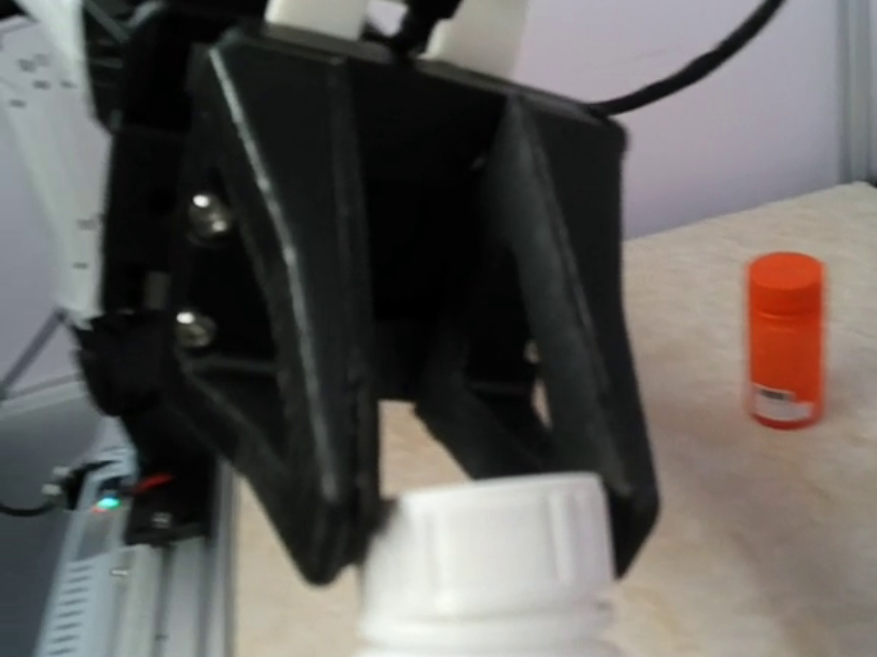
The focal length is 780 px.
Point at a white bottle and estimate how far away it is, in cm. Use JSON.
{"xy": [485, 578], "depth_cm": 7.2}
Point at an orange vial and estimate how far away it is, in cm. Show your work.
Pixel: (784, 397)
Endpoints: (786, 253), (786, 429)
Apparent size = 429 - 253 = 176 px
True size: about 11.6 cm
Depth = focal length * true size / apparent size = 780 * 11.6 / 176 = 51.4 cm
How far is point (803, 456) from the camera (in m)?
0.472
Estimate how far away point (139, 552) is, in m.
0.502
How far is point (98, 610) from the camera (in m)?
0.458
